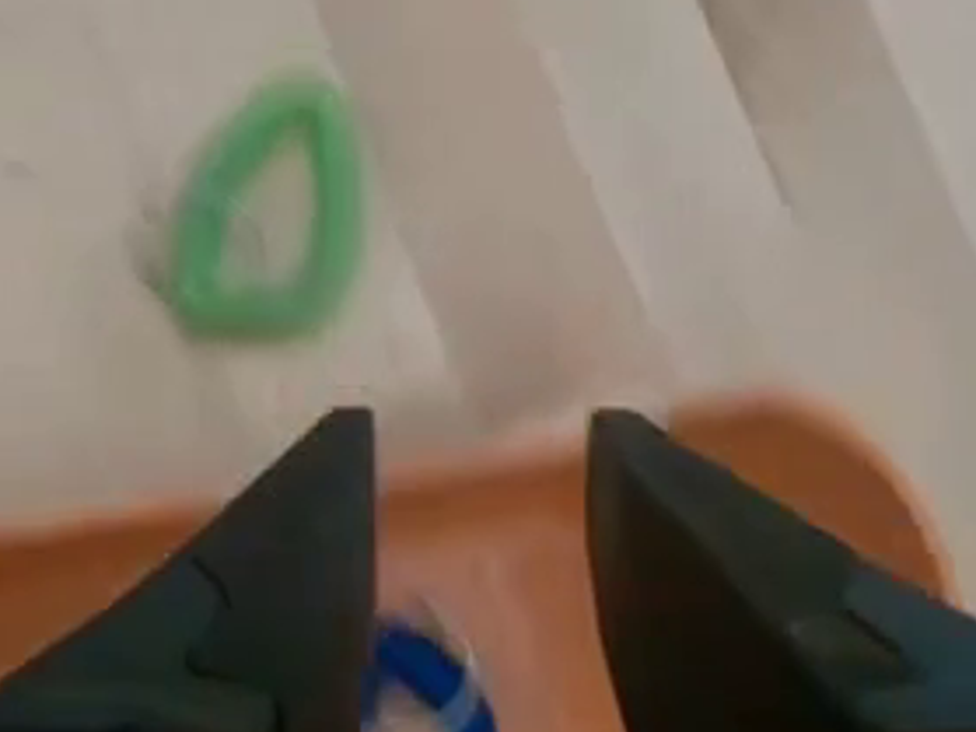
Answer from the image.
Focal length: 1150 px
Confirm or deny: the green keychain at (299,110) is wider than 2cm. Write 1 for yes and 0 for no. 1
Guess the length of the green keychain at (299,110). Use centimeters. approx. 5.5cm
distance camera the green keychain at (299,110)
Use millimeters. approx. 250mm
